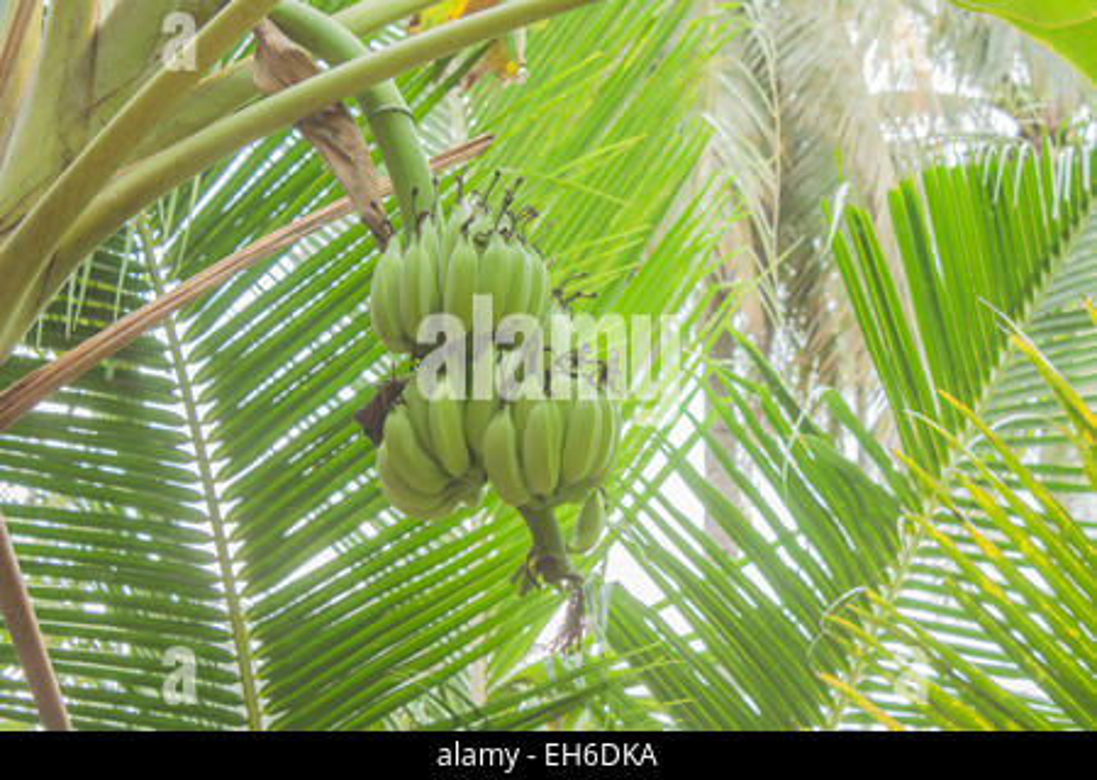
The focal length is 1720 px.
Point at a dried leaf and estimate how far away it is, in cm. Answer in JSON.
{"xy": [325, 127], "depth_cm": 224.5}
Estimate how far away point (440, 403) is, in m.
2.042
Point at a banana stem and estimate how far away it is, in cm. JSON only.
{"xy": [547, 544], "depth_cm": 203.4}
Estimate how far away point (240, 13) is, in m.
1.919
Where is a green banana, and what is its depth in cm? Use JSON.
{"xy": [449, 430], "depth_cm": 205.1}
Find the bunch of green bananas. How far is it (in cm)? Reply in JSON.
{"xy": [454, 276], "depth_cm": 211.0}
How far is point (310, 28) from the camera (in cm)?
220.1
